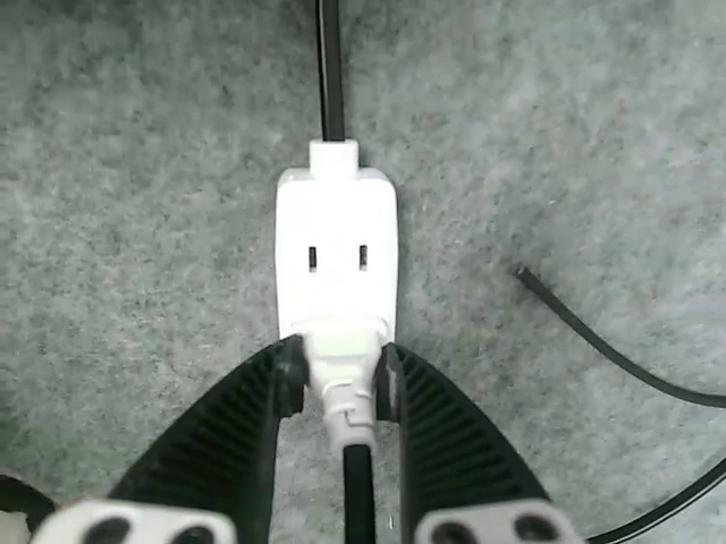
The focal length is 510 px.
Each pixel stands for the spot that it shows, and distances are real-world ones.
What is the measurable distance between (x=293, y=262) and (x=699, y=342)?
0.433 ft

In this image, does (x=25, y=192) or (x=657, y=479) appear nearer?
(x=25, y=192)

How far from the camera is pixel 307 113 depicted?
0.413 ft

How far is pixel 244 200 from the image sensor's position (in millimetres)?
132

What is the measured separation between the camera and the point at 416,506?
0.080 metres

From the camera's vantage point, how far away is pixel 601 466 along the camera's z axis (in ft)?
0.587

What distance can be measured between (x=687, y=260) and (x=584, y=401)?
0.054 m

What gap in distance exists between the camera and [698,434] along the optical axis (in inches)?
7.01

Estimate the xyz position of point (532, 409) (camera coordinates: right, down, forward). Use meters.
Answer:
(0.052, 0.045, 0.167)

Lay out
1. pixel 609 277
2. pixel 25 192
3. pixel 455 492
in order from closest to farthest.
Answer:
pixel 455 492 < pixel 25 192 < pixel 609 277

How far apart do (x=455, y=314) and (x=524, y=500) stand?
0.248 feet

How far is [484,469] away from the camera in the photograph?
85 millimetres

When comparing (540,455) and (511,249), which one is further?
(540,455)

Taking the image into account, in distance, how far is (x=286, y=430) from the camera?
0.158 metres

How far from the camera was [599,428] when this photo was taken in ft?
0.566

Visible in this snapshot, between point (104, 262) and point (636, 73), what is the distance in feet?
0.478

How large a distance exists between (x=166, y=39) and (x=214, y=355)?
83 mm

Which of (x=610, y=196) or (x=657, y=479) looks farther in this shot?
(x=657, y=479)

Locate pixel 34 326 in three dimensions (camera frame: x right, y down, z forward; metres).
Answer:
(-0.091, 0.015, 0.138)

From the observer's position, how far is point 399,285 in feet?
0.477

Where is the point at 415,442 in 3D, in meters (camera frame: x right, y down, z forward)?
(0.008, 0.031, 0.093)

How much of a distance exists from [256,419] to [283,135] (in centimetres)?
6.9

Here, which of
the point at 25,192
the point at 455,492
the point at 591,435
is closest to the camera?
the point at 455,492
